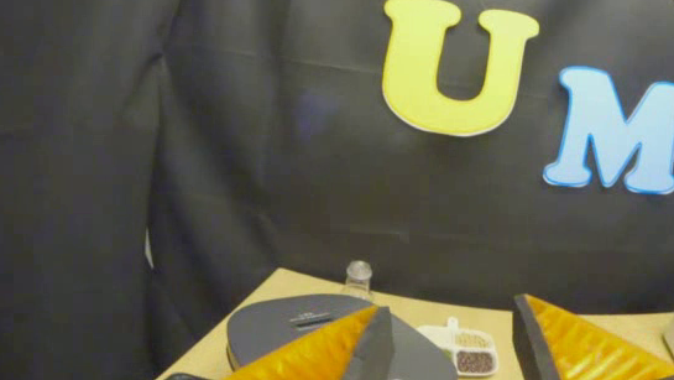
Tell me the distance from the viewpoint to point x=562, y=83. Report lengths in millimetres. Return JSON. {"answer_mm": 751}
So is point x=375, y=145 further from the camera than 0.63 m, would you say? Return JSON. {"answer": true}
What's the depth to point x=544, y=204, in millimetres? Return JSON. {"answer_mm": 831}
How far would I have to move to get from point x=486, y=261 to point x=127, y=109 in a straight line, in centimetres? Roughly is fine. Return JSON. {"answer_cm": 95}
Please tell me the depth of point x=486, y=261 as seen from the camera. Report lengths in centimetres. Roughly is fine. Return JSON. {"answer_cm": 89}
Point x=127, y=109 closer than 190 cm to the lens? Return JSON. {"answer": true}
